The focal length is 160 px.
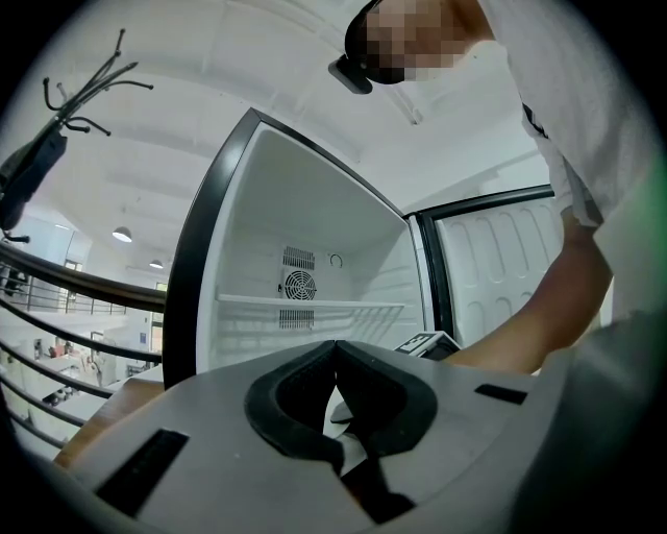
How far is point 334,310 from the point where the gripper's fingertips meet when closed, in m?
0.34

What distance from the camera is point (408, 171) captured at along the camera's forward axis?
1.83m

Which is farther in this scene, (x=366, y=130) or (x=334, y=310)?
(x=366, y=130)

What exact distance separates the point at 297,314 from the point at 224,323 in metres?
0.16

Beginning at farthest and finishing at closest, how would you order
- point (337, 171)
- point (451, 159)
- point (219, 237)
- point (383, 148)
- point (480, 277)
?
point (383, 148) → point (451, 159) → point (480, 277) → point (337, 171) → point (219, 237)

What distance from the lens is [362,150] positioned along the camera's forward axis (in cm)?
217.5

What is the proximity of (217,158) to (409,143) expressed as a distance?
8.836ft

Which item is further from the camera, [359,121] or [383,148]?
[383,148]

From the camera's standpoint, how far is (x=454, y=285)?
0.32 metres

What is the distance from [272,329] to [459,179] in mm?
2220

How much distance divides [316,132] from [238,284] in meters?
2.54

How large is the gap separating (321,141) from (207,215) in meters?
2.66

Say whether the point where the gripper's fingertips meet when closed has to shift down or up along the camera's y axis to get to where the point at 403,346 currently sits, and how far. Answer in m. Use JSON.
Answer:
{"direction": "down", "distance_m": 0.059}

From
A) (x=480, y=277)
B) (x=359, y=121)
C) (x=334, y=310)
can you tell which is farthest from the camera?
(x=359, y=121)

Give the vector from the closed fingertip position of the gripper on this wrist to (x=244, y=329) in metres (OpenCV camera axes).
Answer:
(-0.185, 0.071, 0.162)

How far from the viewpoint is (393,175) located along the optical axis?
200.3 cm

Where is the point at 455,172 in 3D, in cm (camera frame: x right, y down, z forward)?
(144.0, -110.9, 143.2)

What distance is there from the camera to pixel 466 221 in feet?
1.07

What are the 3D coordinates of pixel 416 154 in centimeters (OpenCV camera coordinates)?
(112.6, -153.3, 176.3)

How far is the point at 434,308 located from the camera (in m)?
0.33

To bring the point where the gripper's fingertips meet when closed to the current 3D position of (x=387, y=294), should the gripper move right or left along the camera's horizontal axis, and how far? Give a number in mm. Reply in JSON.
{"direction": "right", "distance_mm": 139}

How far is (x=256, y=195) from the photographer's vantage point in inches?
10.50

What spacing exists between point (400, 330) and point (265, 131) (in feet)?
1.58

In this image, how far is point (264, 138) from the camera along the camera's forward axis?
172 mm

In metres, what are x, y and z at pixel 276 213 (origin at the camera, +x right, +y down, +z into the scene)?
(-0.126, -0.114, 0.321)

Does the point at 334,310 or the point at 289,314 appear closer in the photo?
the point at 289,314

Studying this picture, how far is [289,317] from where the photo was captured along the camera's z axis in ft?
1.13
